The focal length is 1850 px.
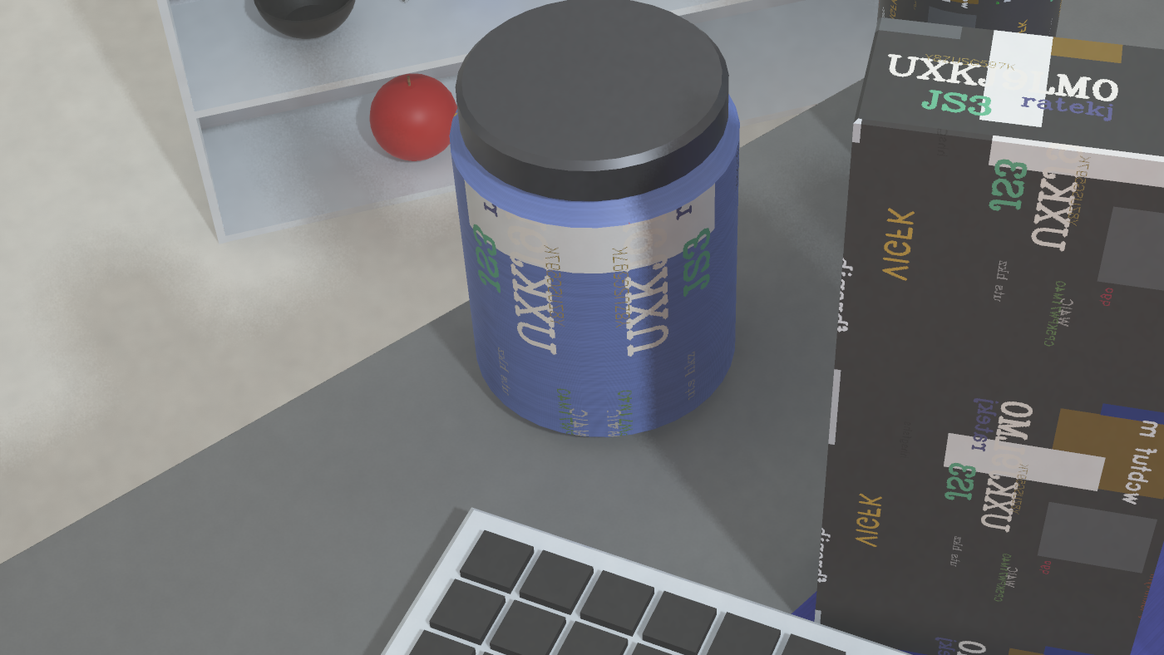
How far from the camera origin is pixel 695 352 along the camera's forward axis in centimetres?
56.8

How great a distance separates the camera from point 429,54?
5.365 ft

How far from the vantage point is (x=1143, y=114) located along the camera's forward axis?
39.2 centimetres

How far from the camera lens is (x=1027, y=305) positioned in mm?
420

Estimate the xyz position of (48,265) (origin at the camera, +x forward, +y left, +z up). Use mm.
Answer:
(1693, 488, 57)

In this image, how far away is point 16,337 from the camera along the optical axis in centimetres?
163.1

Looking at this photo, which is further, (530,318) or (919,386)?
(530,318)

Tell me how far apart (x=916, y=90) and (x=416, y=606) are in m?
0.219

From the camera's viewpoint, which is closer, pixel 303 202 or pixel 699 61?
pixel 699 61

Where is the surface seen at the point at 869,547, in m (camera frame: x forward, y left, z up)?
(0.497, -0.077, -0.059)

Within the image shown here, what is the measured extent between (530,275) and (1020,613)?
0.545 feet

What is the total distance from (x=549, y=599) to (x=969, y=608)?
0.117 m

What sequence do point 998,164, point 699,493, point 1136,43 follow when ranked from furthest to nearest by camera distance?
point 1136,43 > point 699,493 > point 998,164

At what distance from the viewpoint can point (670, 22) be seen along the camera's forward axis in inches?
21.53

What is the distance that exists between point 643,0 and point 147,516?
117.4cm

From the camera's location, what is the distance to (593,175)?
0.506 m

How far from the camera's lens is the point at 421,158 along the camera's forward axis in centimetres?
173.6
